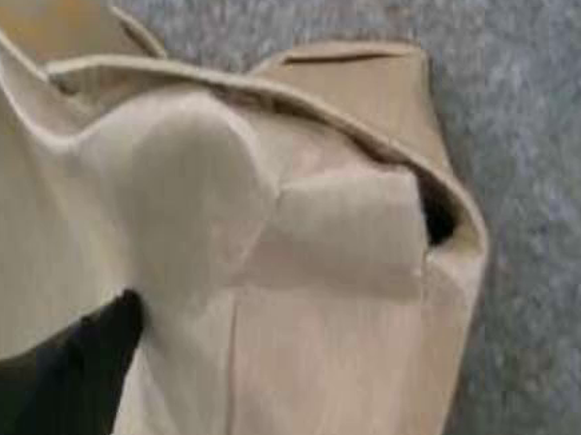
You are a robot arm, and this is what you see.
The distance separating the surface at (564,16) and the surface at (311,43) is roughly 5.6 centimetres.
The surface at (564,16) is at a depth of 13.1 centimetres.
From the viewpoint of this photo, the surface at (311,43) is 15.5 centimetres away.
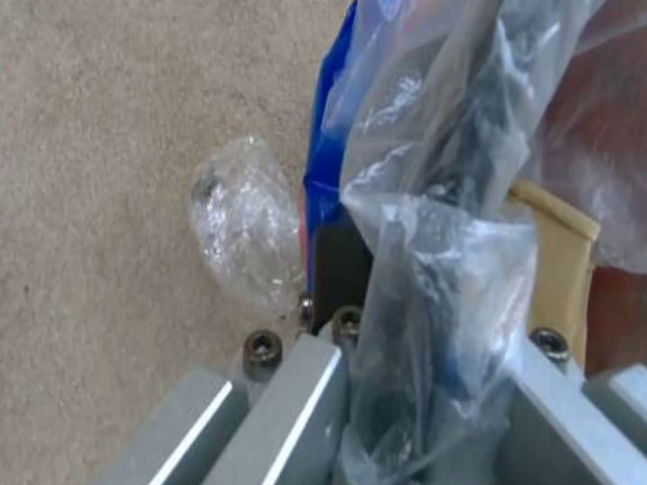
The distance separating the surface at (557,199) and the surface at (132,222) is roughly 29.2 centimetres.
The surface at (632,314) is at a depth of 19.6 centimetres.
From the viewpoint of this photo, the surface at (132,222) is 33.8 centimetres away.
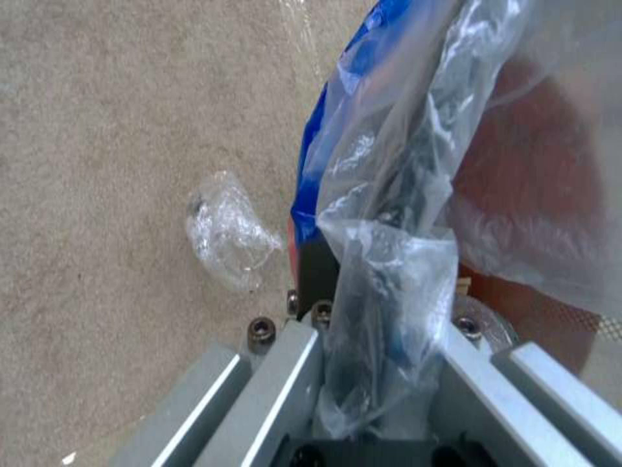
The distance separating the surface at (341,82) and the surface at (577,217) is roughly 13.9 centimetres.
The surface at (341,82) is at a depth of 14.2 centimetres.
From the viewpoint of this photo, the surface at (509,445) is 6.2 centimetres away.
